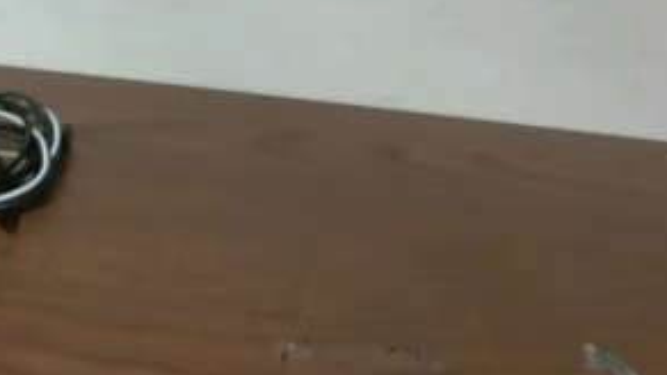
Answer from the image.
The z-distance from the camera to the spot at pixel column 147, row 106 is 0.565 m.
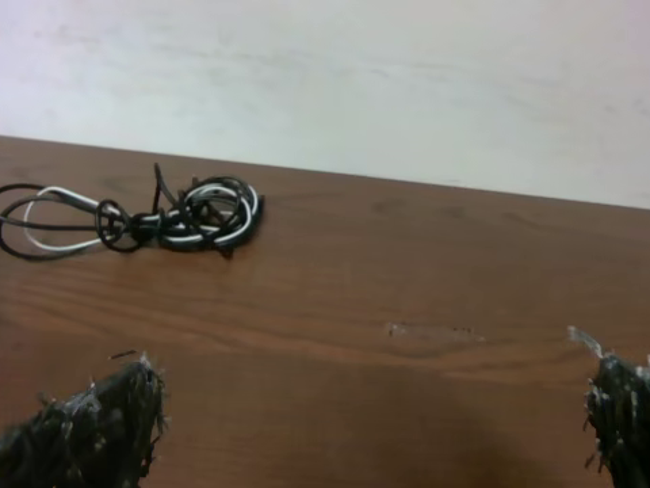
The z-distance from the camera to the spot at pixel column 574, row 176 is 0.574 m.
